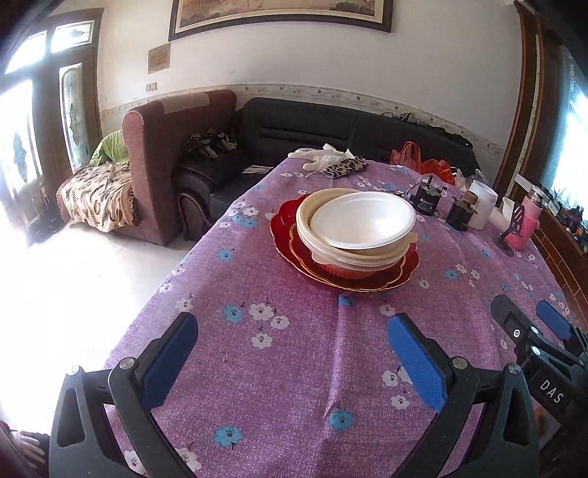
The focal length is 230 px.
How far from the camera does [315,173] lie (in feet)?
1.788

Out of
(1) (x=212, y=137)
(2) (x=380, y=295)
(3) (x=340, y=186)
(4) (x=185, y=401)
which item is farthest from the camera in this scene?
(1) (x=212, y=137)

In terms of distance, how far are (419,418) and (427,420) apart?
0.46 inches

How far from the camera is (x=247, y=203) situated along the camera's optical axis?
39.0 centimetres

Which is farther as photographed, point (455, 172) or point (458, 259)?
point (455, 172)

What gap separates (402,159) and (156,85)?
2.348 metres

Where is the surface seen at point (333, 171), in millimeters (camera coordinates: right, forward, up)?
(101, 545, 195)

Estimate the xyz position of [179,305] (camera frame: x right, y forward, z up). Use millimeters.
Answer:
(-127, 224, -63)

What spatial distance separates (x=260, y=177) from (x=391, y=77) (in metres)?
1.253

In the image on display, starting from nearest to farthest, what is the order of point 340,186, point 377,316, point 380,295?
point 377,316 < point 380,295 < point 340,186

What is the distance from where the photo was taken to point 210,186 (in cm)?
117.5

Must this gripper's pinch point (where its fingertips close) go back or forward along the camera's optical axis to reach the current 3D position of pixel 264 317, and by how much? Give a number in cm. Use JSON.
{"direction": "forward", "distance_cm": 10.4}

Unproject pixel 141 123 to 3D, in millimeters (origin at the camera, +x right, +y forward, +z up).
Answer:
(-751, 802, 614)

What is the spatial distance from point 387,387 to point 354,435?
6.1 cm

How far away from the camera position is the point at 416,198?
0.466m

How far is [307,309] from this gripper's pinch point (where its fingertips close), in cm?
12.5

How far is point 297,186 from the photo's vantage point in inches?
18.78

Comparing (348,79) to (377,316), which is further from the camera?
(348,79)

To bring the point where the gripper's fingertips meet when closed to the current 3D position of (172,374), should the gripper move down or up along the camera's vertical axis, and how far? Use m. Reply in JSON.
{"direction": "down", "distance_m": 0.018}

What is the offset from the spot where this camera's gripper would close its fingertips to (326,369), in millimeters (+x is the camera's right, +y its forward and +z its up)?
(32, 64, -82)

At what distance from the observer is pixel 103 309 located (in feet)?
3.048

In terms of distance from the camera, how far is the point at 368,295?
27.0 cm

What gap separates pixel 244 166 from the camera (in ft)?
4.652

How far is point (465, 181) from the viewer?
1066 mm

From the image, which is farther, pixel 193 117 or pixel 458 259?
pixel 193 117

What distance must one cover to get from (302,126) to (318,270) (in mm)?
1428

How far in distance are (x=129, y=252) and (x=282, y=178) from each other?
1.391 m
